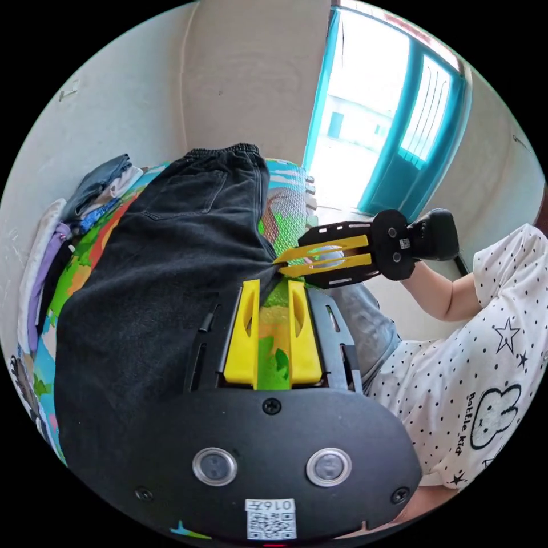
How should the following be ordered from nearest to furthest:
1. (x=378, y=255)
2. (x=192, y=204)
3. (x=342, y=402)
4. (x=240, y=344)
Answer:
(x=342, y=402)
(x=240, y=344)
(x=378, y=255)
(x=192, y=204)

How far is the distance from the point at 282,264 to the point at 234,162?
0.38 metres

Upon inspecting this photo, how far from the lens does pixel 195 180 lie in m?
0.33

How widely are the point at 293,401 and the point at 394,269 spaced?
15.1 centimetres

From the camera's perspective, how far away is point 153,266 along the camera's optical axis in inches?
7.57

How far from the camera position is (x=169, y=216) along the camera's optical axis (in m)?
0.24

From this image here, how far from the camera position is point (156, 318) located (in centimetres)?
16.3

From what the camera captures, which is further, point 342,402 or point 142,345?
point 142,345

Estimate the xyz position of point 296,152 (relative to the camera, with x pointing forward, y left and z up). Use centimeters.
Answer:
(124.9, -18.1, 121.9)

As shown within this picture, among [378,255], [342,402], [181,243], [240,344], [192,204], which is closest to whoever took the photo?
[342,402]

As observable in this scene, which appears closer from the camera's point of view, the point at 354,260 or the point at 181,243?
the point at 354,260

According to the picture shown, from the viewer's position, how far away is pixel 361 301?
1.195 feet

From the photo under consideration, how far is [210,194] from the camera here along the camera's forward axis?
308mm

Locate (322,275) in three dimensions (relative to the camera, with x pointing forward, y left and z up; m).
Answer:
(0.160, -0.046, 0.005)

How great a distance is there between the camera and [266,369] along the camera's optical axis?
0.504 feet

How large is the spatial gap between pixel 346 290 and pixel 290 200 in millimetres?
245

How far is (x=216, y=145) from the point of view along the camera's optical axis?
118.4 cm

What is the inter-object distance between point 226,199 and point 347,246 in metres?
0.25

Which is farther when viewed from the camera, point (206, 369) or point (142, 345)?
point (142, 345)

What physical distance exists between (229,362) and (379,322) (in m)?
0.42

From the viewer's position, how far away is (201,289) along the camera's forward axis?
18.9 centimetres

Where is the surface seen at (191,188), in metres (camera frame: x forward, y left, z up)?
(0.317, 0.205, 0.218)

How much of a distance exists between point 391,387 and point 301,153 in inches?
69.62
